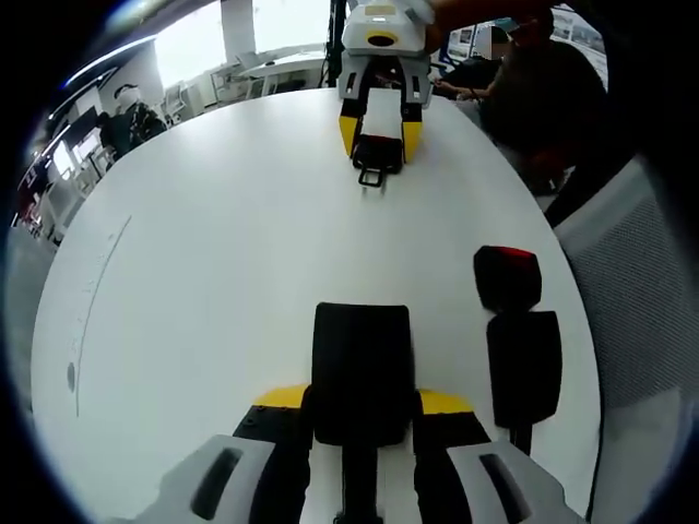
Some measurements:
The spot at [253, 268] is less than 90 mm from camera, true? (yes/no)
no
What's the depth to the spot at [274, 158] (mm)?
242 mm
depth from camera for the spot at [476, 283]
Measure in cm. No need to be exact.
16 cm
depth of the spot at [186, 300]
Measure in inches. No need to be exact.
6 in
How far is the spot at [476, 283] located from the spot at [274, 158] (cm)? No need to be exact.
26 cm
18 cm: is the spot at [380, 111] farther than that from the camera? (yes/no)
yes
